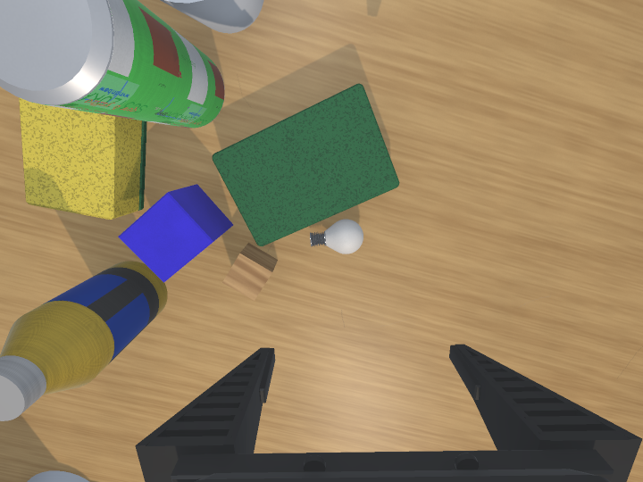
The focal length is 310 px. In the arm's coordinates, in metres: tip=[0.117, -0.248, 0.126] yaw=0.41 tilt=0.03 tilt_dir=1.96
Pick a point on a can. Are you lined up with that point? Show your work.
Can: at (106, 62)
Spot straight below the gripper: (343, 253)
Error right in the picture: about -0.087 m
Error up in the picture: about 0.110 m
Picture right, in the arm's axes = (cos(yaw), sin(yaw)) = (cos(0.41), sin(0.41)) = (0.917, 0.399)
Picture up, in the arm's axes = (-sin(yaw), cos(yaw)) = (-0.399, 0.917)
Move = error right * picture right + error up * picture up = -0.087 * (0.917, 0.399) + 0.110 * (-0.399, 0.917) = (-0.124, 0.066) m
Goal = tip + move = (0.117, -0.248) + (-0.124, 0.066) = (-0.007, -0.182) m
Length of the move = sqrt((-0.124)^2 + 0.066^2) = 0.140 m
Lined up (within 0.02 m)? 0.140 >= 0.02, so no
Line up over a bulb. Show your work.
Bulb: at (340, 236)
Spot straight below the gripper: (343, 253)
Error right in the picture: about -0.003 m
Error up in the picture: about 0.016 m
Picture right, in the arm's axes = (cos(yaw), sin(yaw)) = (cos(0.41), sin(0.41)) = (0.917, 0.399)
Picture up, in the arm's axes = (-sin(yaw), cos(yaw)) = (-0.399, 0.917)
Move = error right * picture right + error up * picture up = -0.003 * (0.917, 0.399) + 0.016 * (-0.399, 0.917) = (-0.009, 0.013) m
Goal = tip + move = (0.117, -0.248) + (-0.009, 0.013) = (0.108, -0.235) m
Length of the move = sqrt((-0.009)^2 + 0.013^2) = 0.016 m
Lined up before the move (within 0.02 m)? 0.016 < 0.02, so yes
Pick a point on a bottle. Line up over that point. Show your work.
Bottle: at (76, 335)
Spot straight below the gripper: (343, 253)
Error right in the picture: about -0.162 m
Error up in the picture: about -0.021 m
Picture right, in the arm's axes = (cos(yaw), sin(yaw)) = (cos(0.41), sin(0.41)) = (0.917, 0.399)
Picture up, in the arm's axes = (-sin(yaw), cos(yaw)) = (-0.399, 0.917)
Move = error right * picture right + error up * picture up = -0.162 * (0.917, 0.399) + (-0.021) * (-0.399, 0.917) = (-0.140, -0.084) m
Goal = tip + move = (0.117, -0.248) + (-0.140, -0.084) = (-0.023, -0.332) m
Length of the move = sqrt((-0.140)^2 + (-0.084)^2) = 0.163 m
Lined up before the move (within 0.02 m)? 0.163 >= 0.02, so no
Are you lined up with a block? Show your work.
Block: at (175, 230)
Spot straight below the gripper: (343, 253)
Error right in the picture: about -0.112 m
Error up in the picture: about 0.030 m
Picture right, in the arm's axes = (cos(yaw), sin(yaw)) = (cos(0.41), sin(0.41)) = (0.917, 0.399)
Picture up, in the arm's axes = (-sin(yaw), cos(yaw)) = (-0.399, 0.917)
Move = error right * picture right + error up * picture up = -0.112 * (0.917, 0.399) + 0.030 * (-0.399, 0.917) = (-0.115, -0.017) m
Goal = tip + move = (0.117, -0.248) + (-0.115, -0.017) = (0.002, -0.265) m
Length of the move = sqrt((-0.115)^2 + (-0.017)^2) = 0.116 m
Lined up (within 0.02 m)? 0.116 >= 0.02, so no
